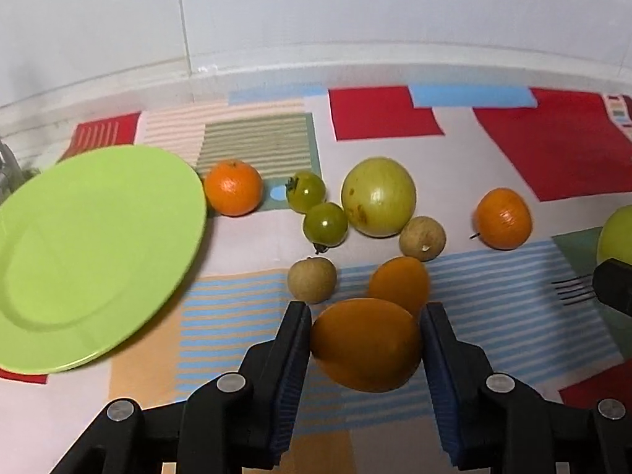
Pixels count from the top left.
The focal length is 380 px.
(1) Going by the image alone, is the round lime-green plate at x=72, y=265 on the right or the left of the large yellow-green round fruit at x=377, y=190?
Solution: left
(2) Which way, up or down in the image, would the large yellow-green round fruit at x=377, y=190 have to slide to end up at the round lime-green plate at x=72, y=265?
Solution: down
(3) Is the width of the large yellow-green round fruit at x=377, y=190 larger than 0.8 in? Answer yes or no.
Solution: Yes
